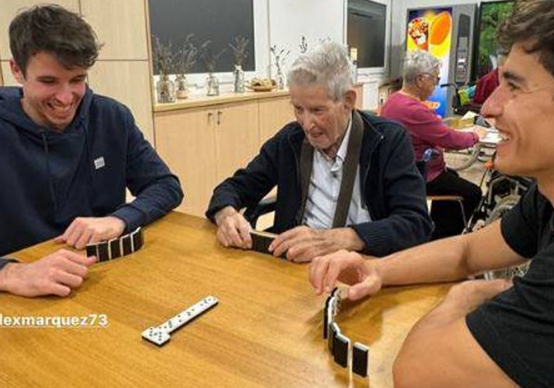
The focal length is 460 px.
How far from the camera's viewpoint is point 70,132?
5.12 feet

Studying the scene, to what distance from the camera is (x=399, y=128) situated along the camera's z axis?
5.44 ft

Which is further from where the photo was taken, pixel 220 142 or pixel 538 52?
pixel 220 142

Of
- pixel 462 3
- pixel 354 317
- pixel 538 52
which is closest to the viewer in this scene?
pixel 538 52

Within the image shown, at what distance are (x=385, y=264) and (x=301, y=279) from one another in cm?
20

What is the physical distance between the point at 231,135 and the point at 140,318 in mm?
3119

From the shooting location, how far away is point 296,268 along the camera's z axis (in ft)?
3.85

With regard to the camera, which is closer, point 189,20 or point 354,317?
point 354,317

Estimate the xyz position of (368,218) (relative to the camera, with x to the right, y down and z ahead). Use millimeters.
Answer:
(332, 90, 1691)

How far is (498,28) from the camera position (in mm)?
892

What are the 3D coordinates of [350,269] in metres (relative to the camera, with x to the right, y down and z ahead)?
(0.17, 0.17, 1.04)

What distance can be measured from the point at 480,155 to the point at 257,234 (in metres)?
3.80

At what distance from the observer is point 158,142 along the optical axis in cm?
329

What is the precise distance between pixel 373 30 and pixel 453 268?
706cm

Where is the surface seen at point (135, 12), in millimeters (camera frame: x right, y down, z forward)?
(-941, -1207, 3027)

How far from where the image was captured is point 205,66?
14.0ft

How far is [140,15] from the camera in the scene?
3059 millimetres

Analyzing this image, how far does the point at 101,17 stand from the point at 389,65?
6269 mm

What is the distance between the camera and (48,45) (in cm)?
136

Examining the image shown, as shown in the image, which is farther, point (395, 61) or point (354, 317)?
point (395, 61)

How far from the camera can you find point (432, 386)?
68 cm

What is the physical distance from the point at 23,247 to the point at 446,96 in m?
7.21

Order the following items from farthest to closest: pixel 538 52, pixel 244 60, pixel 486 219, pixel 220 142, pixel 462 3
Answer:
pixel 462 3 → pixel 244 60 → pixel 220 142 → pixel 486 219 → pixel 538 52
